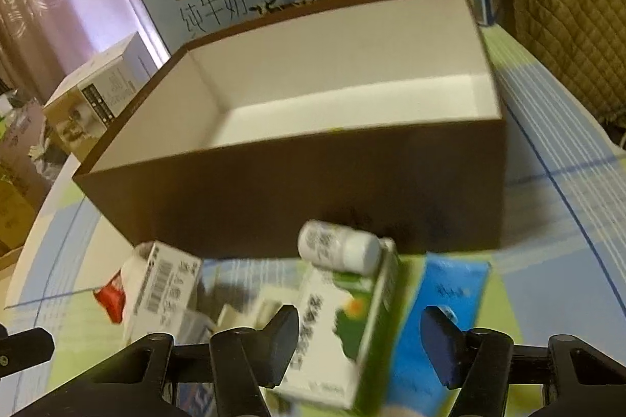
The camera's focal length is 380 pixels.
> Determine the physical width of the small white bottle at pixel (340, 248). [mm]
The small white bottle at pixel (340, 248) has a width of 29 mm.
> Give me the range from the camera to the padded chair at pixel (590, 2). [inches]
The camera sees the padded chair at pixel (590, 2) at a depth of 20.4 in.
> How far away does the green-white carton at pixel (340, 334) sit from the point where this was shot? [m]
The depth of the green-white carton at pixel (340, 334) is 0.217 m.
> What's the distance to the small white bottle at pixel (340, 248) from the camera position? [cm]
Measured from the camera, the small white bottle at pixel (340, 248) is 22.9 cm away.
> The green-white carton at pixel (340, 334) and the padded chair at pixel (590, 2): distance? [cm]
Measured in 3D, the distance from the green-white carton at pixel (340, 334) to the padded chair at pixel (590, 2) is 70.5 cm.
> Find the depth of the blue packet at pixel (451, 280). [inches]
From the viewpoint of this photo, the blue packet at pixel (451, 280) is 9.9 in away.
